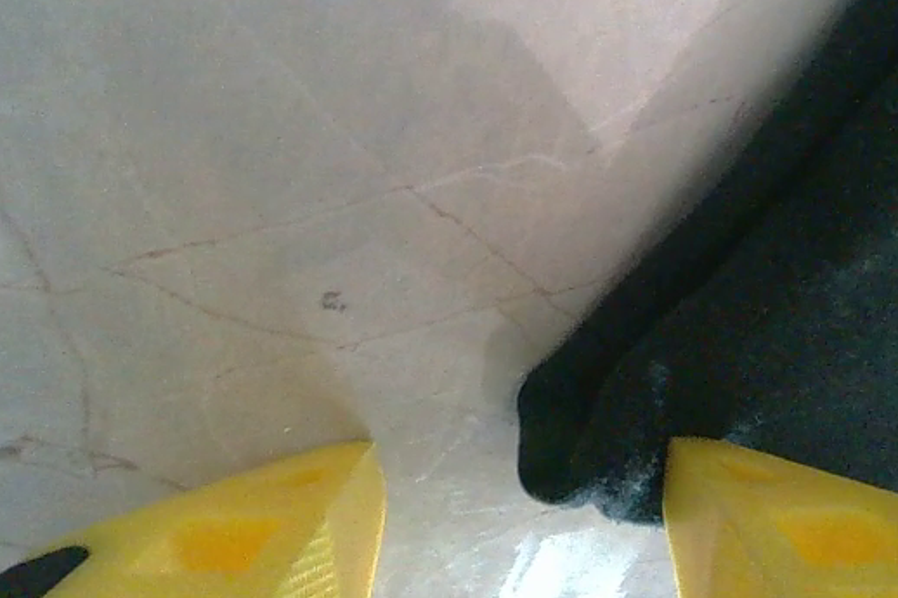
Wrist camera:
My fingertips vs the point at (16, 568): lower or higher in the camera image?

In the camera image, the fingertips appear higher than the point at (16, 568).

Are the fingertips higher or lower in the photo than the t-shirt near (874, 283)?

In the photo, the fingertips appear lower than the t-shirt near (874, 283).

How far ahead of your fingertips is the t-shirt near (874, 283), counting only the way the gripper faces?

Approx. 0.4 inches.

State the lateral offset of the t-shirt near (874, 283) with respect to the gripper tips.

Close to 1.9 inches right.

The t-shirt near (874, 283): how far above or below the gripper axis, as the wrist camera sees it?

Looks like 0.9 inches up.

